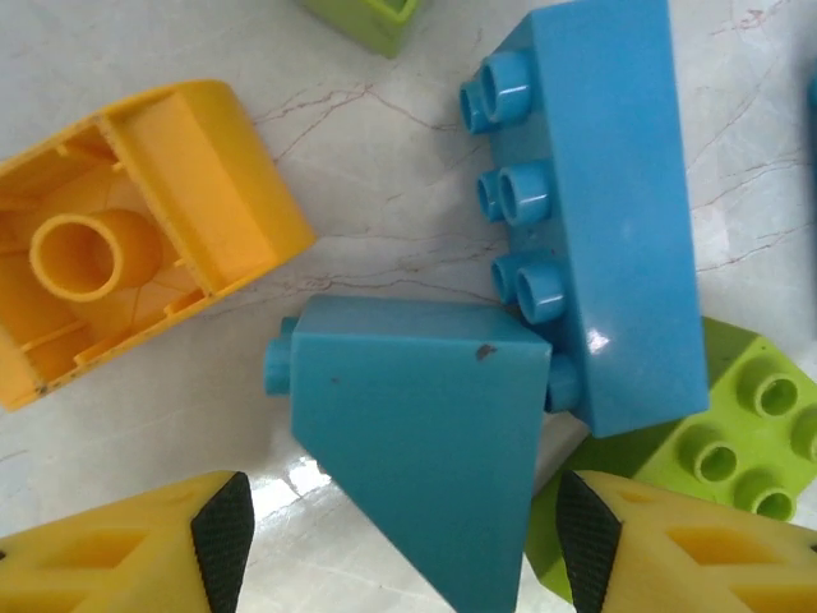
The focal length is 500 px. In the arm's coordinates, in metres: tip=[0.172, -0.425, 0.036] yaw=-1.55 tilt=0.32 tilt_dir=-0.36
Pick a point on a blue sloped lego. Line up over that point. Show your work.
Blue sloped lego: pixel (423, 436)
Where the gripper would land: (405, 497)
Gap right in the image: about 0.000 m
Gap up in the image: about 0.018 m
Image right, in the arm's axes = (cos(yaw), sin(yaw)) = (cos(-1.55), sin(-1.55)) = (0.021, -1.000)
Image up, in the arm's axes = (-sin(yaw), cos(yaw)) = (1.000, 0.021)
Move = gap right * image right + gap up * image up = 0.000 * (0.021, -1.000) + 0.018 * (1.000, 0.021) = (0.018, 0.000) m
Target = tip + move = (0.172, -0.425) + (0.018, 0.000) = (0.190, -0.425) m
Distance to move = sqrt(0.018^2 + 0.000^2) = 0.018 m
Lined up to begin with (within 0.02 m)? 0.018 < 0.02, so yes
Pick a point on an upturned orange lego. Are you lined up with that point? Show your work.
Upturned orange lego: pixel (129, 231)
Where the gripper would land: (405, 497)
Gap right in the image: about -0.045 m
Gap up in the image: about 0.049 m
Image right, in the arm's axes = (cos(yaw), sin(yaw)) = (cos(-1.55), sin(-1.55)) = (0.021, -1.000)
Image up, in the arm's axes = (-sin(yaw), cos(yaw)) = (1.000, 0.021)
Move = gap right * image right + gap up * image up = -0.045 * (0.021, -1.000) + 0.049 * (1.000, 0.021) = (0.048, 0.046) m
Target = tip + move = (0.172, -0.425) + (0.048, 0.046) = (0.220, -0.379) m
Distance to move = sqrt(0.048^2 + 0.046^2) = 0.066 m
Lined up (within 0.02 m)? 0.066 >= 0.02, so no
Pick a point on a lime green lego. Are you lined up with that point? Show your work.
Lime green lego: pixel (735, 436)
Where the gripper would land: (405, 497)
Gap right in the image: about 0.063 m
Gap up in the image: about 0.010 m
Image right, in the arm's axes = (cos(yaw), sin(yaw)) = (cos(-1.55), sin(-1.55)) = (0.021, -1.000)
Image up, in the arm's axes = (-sin(yaw), cos(yaw)) = (1.000, 0.021)
Move = gap right * image right + gap up * image up = 0.063 * (0.021, -1.000) + 0.010 * (1.000, 0.021) = (0.011, -0.063) m
Target = tip + move = (0.172, -0.425) + (0.011, -0.063) = (0.183, -0.488) m
Distance to move = sqrt(0.011^2 + (-0.063)^2) = 0.064 m
Lined up (within 0.02 m)? 0.064 >= 0.02, so no
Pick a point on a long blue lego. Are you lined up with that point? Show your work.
Long blue lego: pixel (600, 219)
Where the gripper would land: (405, 497)
Gap right in the image: about 0.026 m
Gap up in the image: about 0.050 m
Image right, in the arm's axes = (cos(yaw), sin(yaw)) = (cos(-1.55), sin(-1.55)) = (0.021, -1.000)
Image up, in the arm's axes = (-sin(yaw), cos(yaw)) = (1.000, 0.021)
Move = gap right * image right + gap up * image up = 0.026 * (0.021, -1.000) + 0.050 * (1.000, 0.021) = (0.051, -0.025) m
Target = tip + move = (0.172, -0.425) + (0.051, -0.025) = (0.223, -0.450) m
Distance to move = sqrt(0.051^2 + (-0.025)^2) = 0.057 m
Lined up (within 0.02 m)? 0.057 >= 0.02, so no
